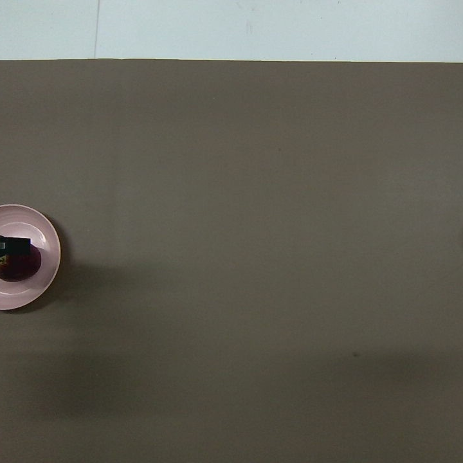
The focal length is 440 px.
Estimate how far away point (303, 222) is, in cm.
88.4
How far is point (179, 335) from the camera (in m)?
0.850
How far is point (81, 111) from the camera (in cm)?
90.8
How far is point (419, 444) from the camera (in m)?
0.828
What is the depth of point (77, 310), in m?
0.849
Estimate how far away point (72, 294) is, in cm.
85.2
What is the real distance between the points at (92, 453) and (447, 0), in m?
1.171
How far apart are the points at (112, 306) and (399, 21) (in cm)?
84.3
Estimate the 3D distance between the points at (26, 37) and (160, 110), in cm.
33.5
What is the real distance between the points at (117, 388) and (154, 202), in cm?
36.4
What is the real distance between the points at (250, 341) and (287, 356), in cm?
7.6
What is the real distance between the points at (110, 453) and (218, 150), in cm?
61.3
